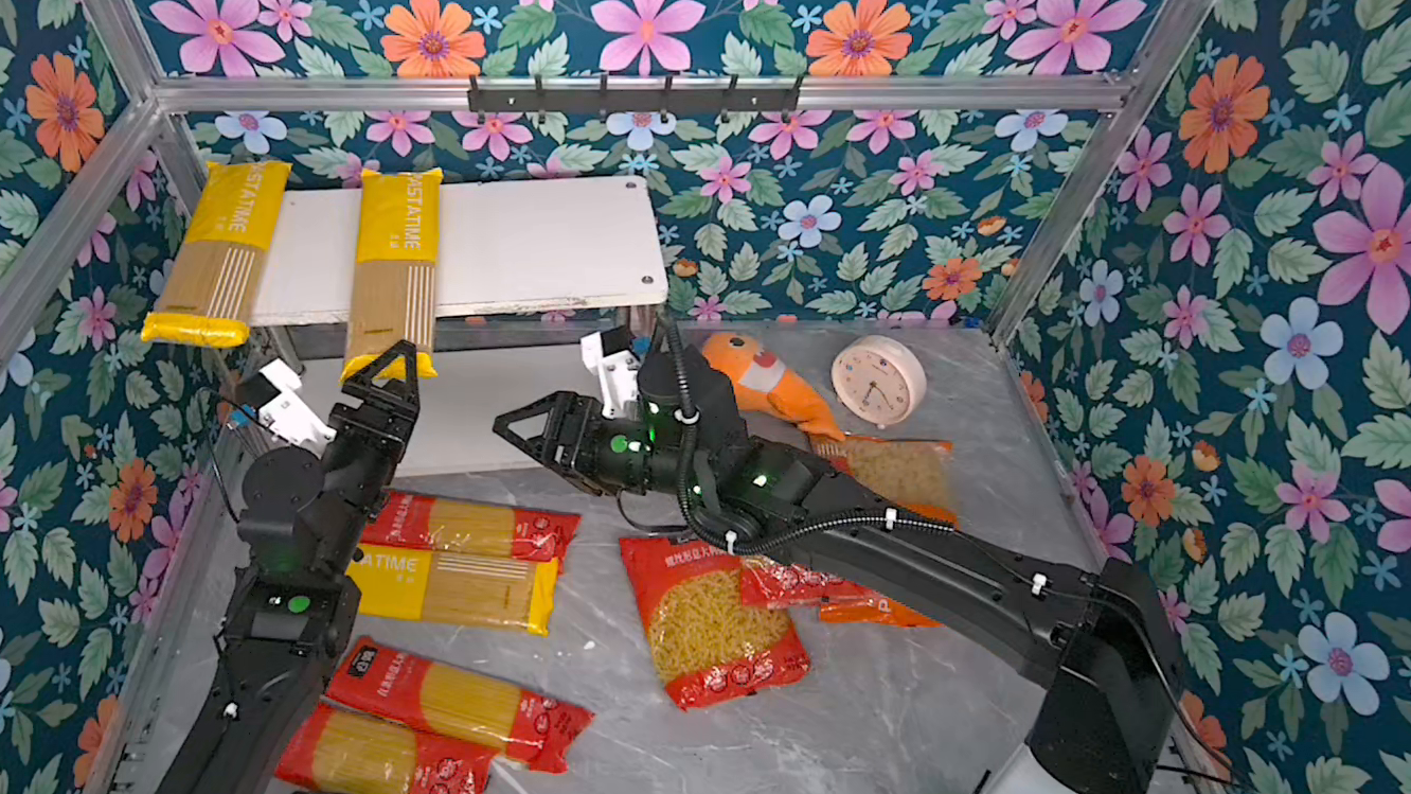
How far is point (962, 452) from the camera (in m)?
1.08
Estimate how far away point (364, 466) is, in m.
0.65
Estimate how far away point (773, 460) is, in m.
0.59
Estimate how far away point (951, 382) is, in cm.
116.1
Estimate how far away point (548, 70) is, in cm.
94.2
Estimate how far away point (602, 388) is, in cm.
67.9
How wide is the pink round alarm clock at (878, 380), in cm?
13.4
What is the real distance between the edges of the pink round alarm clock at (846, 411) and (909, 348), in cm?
13.1
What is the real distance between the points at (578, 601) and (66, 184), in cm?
73.5
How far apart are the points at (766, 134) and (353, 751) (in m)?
0.88
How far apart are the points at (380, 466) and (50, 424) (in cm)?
42.6
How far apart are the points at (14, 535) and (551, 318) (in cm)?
75.5
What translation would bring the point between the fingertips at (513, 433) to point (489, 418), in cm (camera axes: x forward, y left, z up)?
-2.8, 1.8, 1.5
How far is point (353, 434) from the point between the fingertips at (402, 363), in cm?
10.3
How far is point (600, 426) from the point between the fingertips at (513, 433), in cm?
10.4
